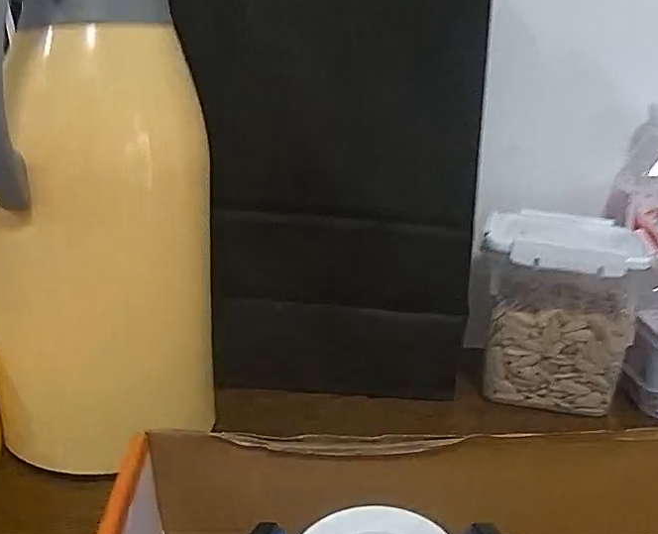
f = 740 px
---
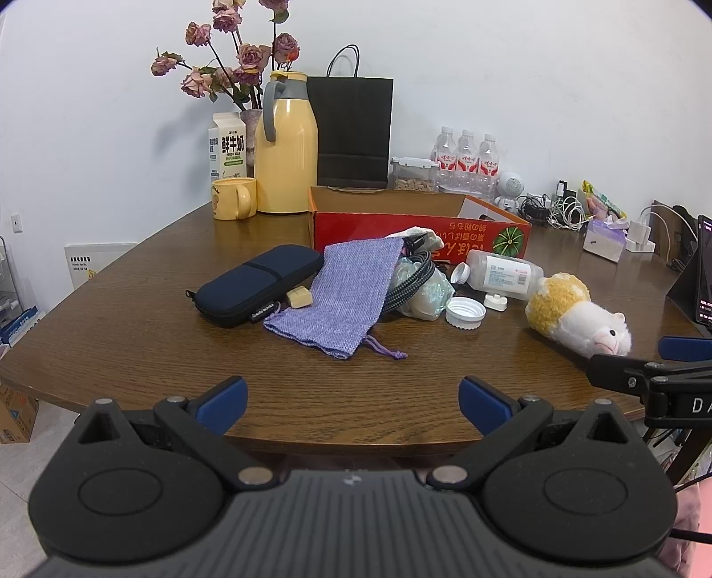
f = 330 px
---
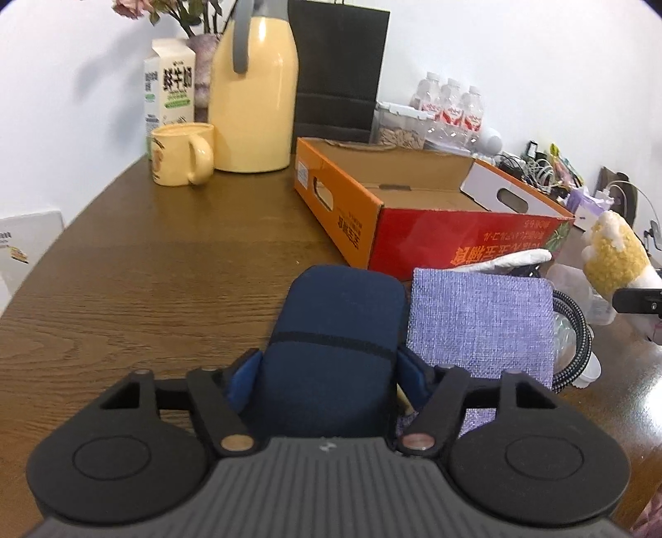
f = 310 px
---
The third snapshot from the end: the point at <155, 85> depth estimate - 38.8 cm
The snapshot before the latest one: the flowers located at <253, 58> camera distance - 56.1 cm
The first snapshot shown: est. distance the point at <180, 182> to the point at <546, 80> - 33.4 cm
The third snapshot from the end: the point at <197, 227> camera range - 42.7 cm
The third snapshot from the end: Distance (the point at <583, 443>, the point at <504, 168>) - 32.0 cm
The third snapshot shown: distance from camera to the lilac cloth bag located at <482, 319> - 17.2 cm
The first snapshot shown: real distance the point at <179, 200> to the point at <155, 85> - 6.6 cm
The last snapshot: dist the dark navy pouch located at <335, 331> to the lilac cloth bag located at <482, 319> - 9.5 cm
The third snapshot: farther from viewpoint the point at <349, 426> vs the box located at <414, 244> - The box located at <414, 244>
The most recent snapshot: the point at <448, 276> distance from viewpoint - 19.0 cm
